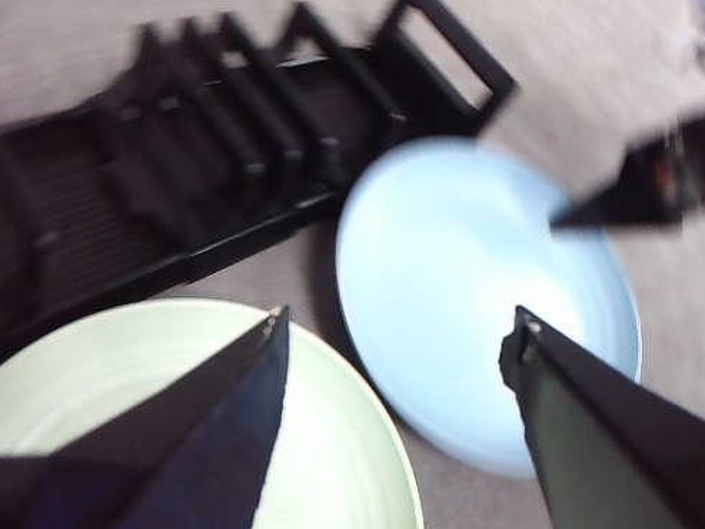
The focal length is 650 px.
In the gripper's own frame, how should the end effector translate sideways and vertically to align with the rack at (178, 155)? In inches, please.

Go 4.9 inches to the left and 1.3 inches down.

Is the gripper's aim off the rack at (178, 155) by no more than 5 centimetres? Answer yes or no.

no

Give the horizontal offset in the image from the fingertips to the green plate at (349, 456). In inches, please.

It comes to 1.0 inches to the left.

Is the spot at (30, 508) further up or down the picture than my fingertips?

The spot at (30, 508) is further down in the picture.

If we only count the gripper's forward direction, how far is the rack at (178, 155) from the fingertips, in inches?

Estimated 9.3 inches.

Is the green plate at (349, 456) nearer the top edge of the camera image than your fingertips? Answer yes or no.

No.

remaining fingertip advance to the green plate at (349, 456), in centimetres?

Roughly 13.9 centimetres.

